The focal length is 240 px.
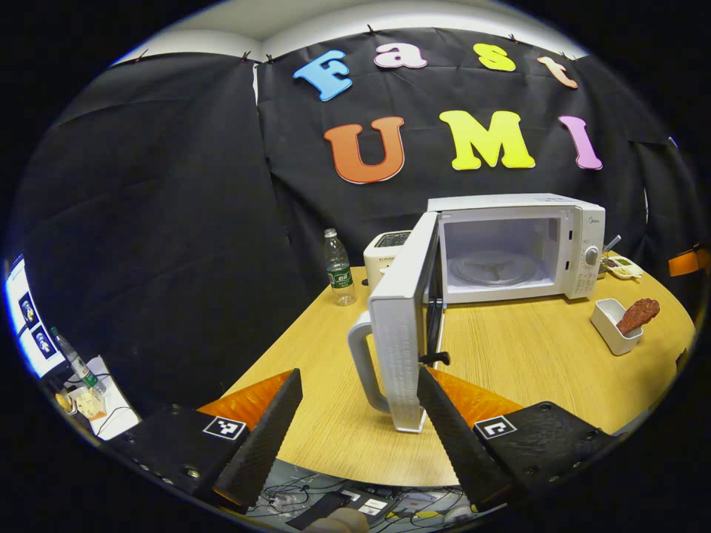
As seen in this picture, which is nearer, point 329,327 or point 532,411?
point 532,411

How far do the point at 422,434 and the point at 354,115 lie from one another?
40.72 inches

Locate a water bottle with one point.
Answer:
(338, 275)

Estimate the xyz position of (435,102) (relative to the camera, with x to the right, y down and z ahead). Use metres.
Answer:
(0.295, -0.712, 0.652)

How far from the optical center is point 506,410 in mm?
73

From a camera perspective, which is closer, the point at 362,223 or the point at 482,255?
the point at 482,255

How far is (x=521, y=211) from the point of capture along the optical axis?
13.75 inches

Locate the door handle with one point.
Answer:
(359, 363)

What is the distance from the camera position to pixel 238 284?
74.7 centimetres

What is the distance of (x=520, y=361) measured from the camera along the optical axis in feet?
0.936

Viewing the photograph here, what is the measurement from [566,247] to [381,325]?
470mm

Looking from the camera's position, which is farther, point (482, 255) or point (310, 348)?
point (482, 255)

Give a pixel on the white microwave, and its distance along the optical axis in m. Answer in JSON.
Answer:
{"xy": [515, 244], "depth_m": 0.534}

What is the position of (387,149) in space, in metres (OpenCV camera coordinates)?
(0.112, -0.484, 0.754)

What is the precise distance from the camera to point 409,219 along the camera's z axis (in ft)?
2.683

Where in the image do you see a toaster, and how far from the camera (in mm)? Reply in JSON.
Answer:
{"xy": [388, 248], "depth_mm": 513}

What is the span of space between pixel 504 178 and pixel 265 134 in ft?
3.100

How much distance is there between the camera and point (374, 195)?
0.818m

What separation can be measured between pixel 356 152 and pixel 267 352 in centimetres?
77.7

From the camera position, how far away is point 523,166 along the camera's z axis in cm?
65.6

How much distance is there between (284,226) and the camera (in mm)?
864
